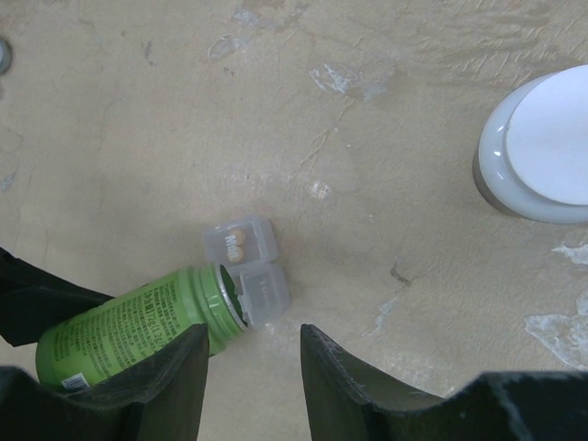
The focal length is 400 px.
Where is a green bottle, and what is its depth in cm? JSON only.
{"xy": [111, 335], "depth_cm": 19.6}
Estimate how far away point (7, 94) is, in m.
0.357
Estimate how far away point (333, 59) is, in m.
0.226
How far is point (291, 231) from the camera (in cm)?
24.1
